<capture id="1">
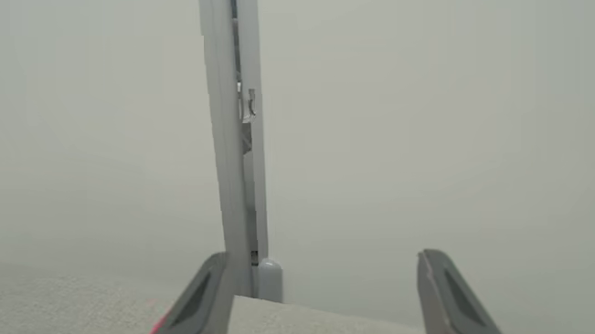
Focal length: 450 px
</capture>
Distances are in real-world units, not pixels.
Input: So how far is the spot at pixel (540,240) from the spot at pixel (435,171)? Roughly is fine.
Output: About 16 cm apart.
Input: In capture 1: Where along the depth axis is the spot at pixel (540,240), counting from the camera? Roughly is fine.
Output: 54 cm from the camera.
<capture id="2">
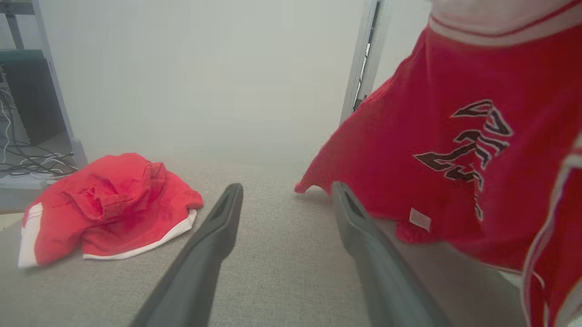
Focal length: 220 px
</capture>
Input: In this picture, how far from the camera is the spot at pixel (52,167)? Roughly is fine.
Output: Depth: 93 cm.
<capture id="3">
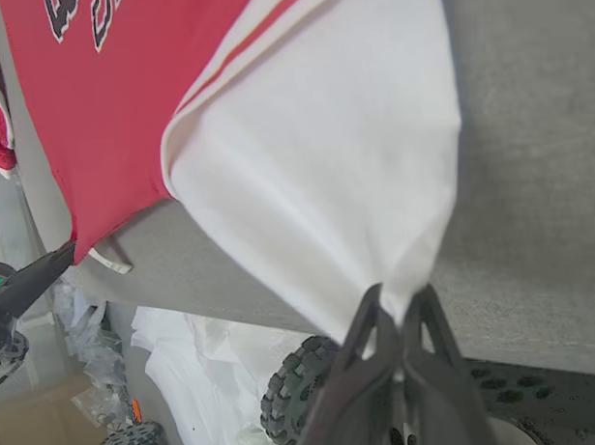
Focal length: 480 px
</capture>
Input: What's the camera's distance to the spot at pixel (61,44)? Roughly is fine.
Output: Somewhere near 34 cm.
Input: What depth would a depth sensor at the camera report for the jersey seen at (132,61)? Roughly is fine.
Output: The camera is 25 cm from the jersey seen at (132,61).
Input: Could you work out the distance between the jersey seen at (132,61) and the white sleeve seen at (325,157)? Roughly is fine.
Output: 15 cm or so.
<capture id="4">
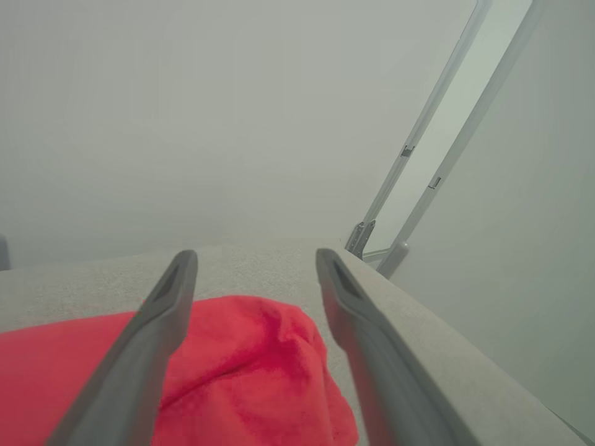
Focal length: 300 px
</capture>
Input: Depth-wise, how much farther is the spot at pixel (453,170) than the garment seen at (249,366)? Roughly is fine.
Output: Close to 69 cm.
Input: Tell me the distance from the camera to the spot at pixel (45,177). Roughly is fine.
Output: About 43 cm.
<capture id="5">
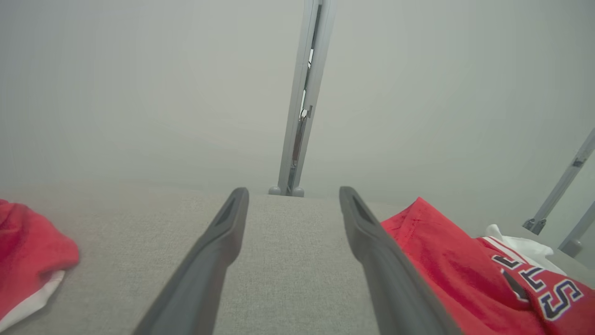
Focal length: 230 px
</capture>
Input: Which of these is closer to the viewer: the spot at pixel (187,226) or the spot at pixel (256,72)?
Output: The spot at pixel (187,226).
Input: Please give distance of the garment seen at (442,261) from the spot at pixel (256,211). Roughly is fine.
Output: The distance is about 26 cm.
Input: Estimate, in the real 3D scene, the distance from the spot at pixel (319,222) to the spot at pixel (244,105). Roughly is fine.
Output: Best guess: 39 cm.
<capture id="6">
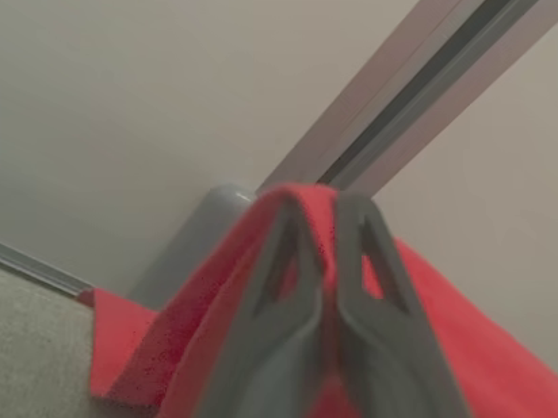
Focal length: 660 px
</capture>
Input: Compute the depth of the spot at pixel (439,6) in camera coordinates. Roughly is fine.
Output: Around 35 cm.
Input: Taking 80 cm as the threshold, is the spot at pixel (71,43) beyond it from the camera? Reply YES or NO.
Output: NO.
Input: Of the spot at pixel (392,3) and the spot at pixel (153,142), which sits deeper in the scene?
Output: My answer is the spot at pixel (153,142).
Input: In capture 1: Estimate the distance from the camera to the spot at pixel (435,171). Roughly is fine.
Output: Roughly 56 cm.
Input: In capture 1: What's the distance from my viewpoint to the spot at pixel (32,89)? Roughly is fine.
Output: About 71 cm.
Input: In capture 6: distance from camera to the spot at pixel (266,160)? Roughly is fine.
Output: Approximately 43 cm.
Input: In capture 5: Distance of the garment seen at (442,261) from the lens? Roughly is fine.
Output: About 27 cm.
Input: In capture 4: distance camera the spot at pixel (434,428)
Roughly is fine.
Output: Looks like 5 cm.
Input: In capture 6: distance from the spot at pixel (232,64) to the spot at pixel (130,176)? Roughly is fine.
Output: ~12 cm
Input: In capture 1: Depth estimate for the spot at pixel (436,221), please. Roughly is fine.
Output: Roughly 58 cm.
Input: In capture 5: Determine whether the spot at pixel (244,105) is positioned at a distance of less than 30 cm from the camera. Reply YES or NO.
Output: NO.
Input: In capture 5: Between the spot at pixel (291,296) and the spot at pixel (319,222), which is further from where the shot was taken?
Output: The farther one is the spot at pixel (319,222).
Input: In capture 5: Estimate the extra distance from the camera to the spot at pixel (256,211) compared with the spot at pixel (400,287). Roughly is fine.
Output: The spot at pixel (256,211) is 30 cm farther back.
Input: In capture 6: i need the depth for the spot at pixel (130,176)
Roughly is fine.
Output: Approximately 45 cm.
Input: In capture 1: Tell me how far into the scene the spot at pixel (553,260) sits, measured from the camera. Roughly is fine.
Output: That's 54 cm.
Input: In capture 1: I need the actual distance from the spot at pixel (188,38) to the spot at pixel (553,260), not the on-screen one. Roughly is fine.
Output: Roughly 54 cm.
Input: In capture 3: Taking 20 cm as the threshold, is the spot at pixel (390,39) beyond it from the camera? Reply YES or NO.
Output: NO.
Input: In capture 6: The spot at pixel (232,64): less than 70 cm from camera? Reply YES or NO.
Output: YES.
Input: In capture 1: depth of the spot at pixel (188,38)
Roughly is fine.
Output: Estimated at 61 cm.
